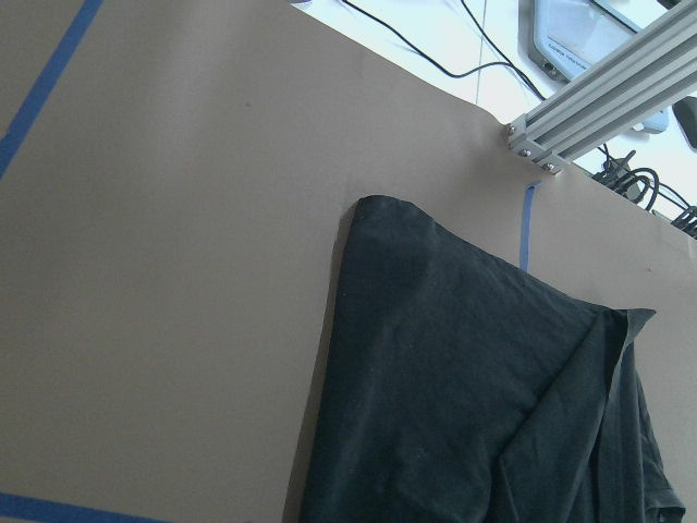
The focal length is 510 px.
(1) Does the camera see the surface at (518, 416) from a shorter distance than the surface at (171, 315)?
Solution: No.
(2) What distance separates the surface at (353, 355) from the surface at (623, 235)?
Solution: About 37.5 centimeters.
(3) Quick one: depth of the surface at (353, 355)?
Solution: About 35.1 centimeters.
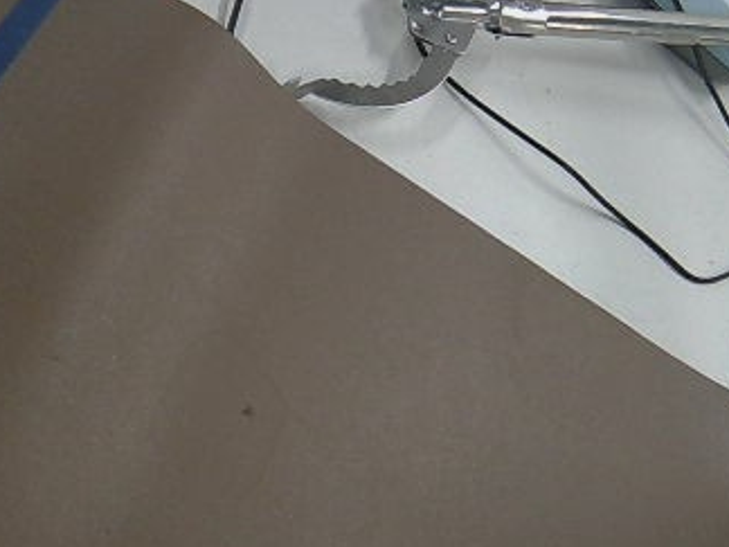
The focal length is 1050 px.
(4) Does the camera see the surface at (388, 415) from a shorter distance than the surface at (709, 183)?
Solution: Yes.
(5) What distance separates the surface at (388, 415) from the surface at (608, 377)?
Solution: About 10.3 centimeters.
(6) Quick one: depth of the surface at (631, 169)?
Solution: About 63.5 centimeters.
